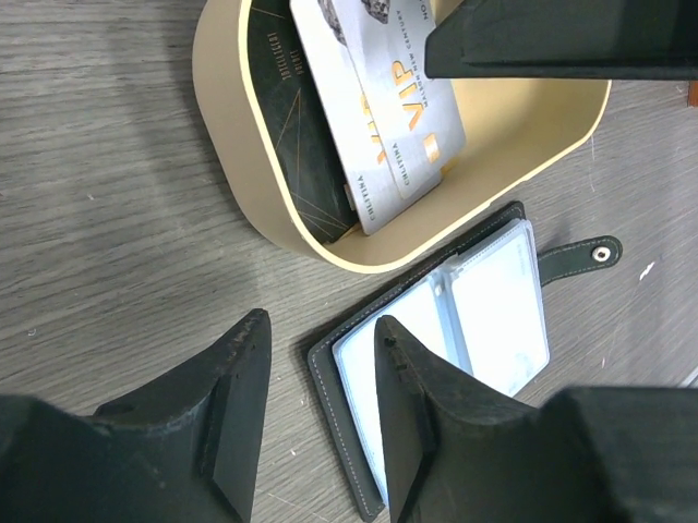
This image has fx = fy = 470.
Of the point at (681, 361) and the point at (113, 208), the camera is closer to the point at (113, 208).
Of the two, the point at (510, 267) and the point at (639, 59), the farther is the point at (510, 267).
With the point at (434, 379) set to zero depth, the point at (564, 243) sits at 219 mm.
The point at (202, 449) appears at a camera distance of 67 mm.
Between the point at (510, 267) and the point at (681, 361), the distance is 370 mm.
